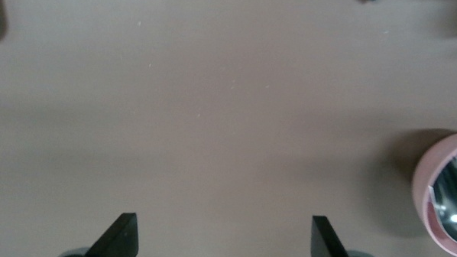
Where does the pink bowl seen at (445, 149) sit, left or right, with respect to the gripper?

Right.

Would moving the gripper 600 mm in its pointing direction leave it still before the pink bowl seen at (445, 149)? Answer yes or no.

No.

